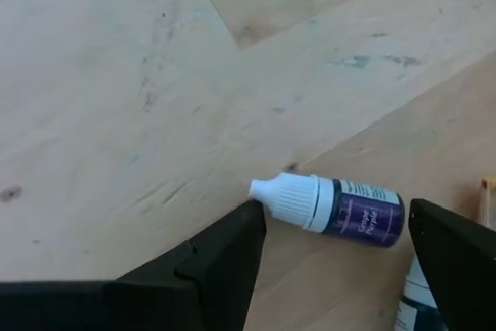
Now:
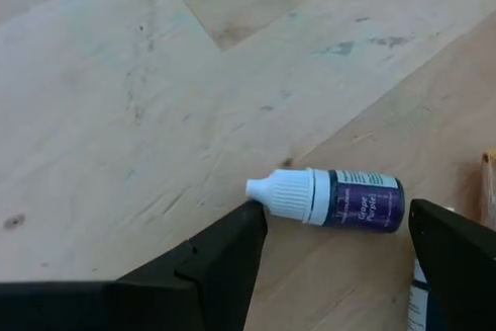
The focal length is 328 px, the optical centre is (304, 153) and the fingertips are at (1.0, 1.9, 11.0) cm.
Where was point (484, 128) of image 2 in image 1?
[484, 156]
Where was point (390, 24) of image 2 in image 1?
[406, 44]
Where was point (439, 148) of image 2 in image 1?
[441, 170]
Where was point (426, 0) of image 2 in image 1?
[443, 25]
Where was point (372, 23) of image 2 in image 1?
[388, 40]
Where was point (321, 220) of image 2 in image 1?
[321, 227]
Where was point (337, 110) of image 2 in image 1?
[346, 121]
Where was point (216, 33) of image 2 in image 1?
[236, 30]
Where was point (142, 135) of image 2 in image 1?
[151, 122]
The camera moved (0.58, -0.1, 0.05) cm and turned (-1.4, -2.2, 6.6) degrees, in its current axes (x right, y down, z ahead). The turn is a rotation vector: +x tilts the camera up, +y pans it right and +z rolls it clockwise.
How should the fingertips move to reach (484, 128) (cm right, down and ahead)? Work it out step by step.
In image 1: (484, 156)
Lens distortion: small
Corrected for the turn = (484, 156) rotated by (1.4, 2.2, -6.6) degrees = (500, 126)
Parallax in x = 500 - 484 = 16 px
Pixels from centre = 500 - 304 = 196 px
Depth = (focal length * move right - pixels from centre * move ahead) / parallax = (328 * 0.58 - 196 * 0.05) / 16 = (190.24 - 9.8) / 16 = 180.44 / 16 = 11.3 cm
Right of the camera = (x - centre x) * depth / focal length = (484 - 304) * 11.3 / 328 = 6.2 cm
Down from the camera = (y - centre y) * depth / focal length = (128 - 153) * 11.3 / 328 = -0.9 cm
Offset = (right, down, depth) - fingertips = (6.2, -0.9, 11.3) - (1.0, 1.9, 11.0) = (5.2, -2.8, 0.3) cm
Is that point where the fingertips would close? no
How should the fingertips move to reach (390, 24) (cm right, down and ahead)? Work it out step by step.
In image 1: (406, 44)
Lens distortion: small
Corrected for the turn = (406, 44) rotated by (1.4, 2.2, -6.6) degrees = (407, 22)
Parallax in x = 407 - 390 = 17 px
Pixels from centre = 407 - 304 = 103 px
Depth = (focal length * move right - pixels from centre * move ahead) / parallax = (328 * 0.58 - 103 * 0.05) / 17 = (190.24 - 5.15) / 17 = 185.09 / 17 = 10.9 cm
Right of the camera = (x - centre x) * depth / focal length = (390 - 304) * 10.9 / 328 = 2.9 cm
Down from the camera = (y - centre y) * depth / focal length = (24 - 153) * 10.9 / 328 = -4.3 cm
Offset = (right, down, depth) - fingertips = (2.9, -4.3, 10.9) - (1.0, 1.9, 11.0) = (1.9, -6.2, -0.1) cm
Is that point where the fingertips would close? no
